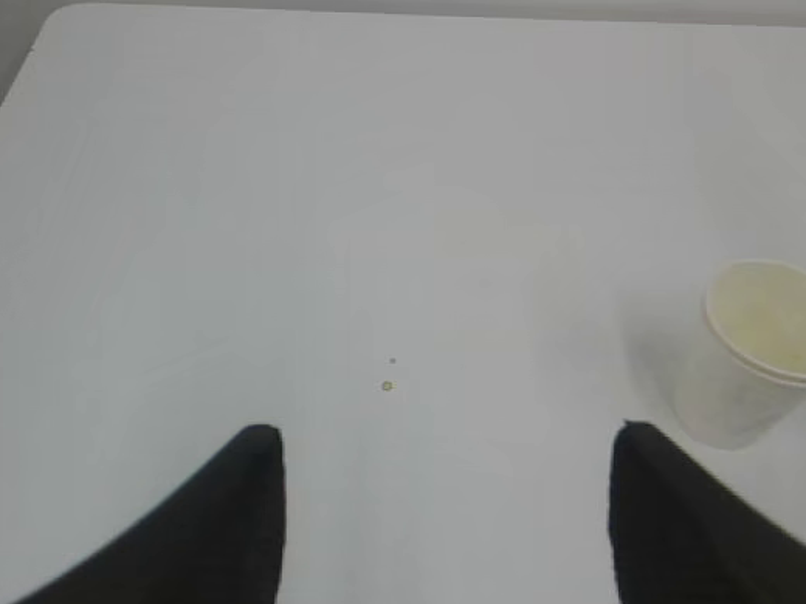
In the left-right direction, the cup is displaced from the claw by 17.9 centimetres right.
Projected onto the approach axis, the distance from the fingertips to the cup comes to 27.2 centimetres.
